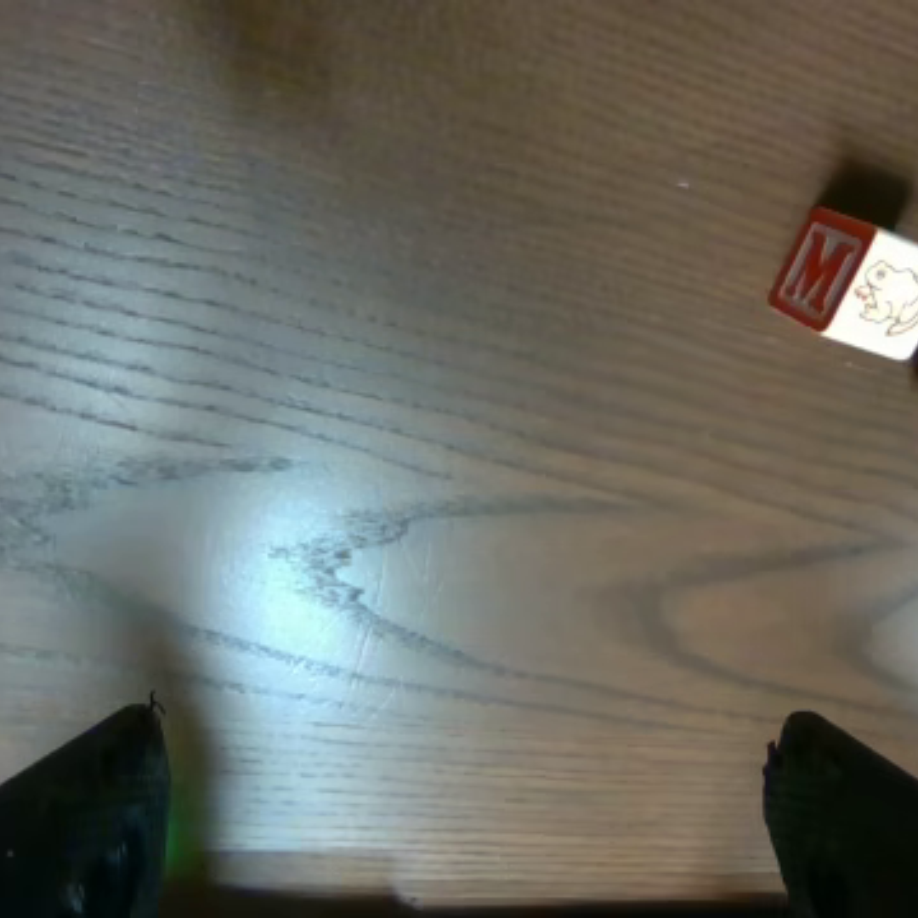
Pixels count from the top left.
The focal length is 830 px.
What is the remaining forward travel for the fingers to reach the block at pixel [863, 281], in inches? 5.6 inches
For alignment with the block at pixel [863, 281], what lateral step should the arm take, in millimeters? 102 millimeters right
